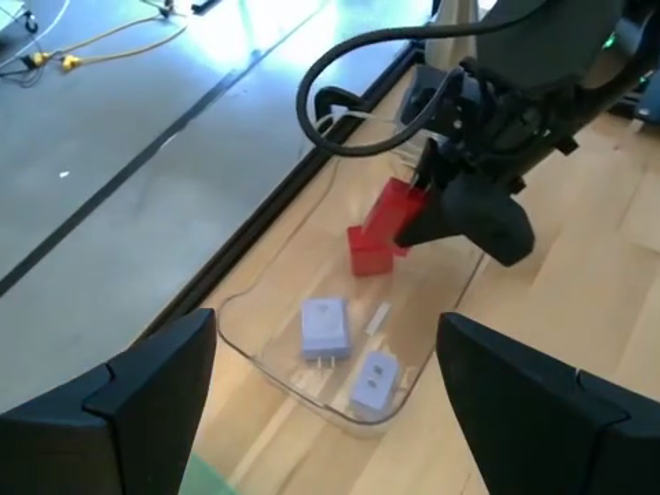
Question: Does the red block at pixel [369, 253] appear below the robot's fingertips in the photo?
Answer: No.

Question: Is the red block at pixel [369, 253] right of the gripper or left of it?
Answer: In this image, the red block at pixel [369, 253] sits on the gripper's right.

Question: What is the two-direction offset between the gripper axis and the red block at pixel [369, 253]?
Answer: Aligning the claw with the red block at pixel [369, 253] in the gripper's frame takes 3.0 inches right and 4.0 inches down.

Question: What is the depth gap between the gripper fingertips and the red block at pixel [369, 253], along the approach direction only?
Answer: In the pointing direction, the distance still to close between the jaws and the red block at pixel [369, 253] is 13.1 inches.

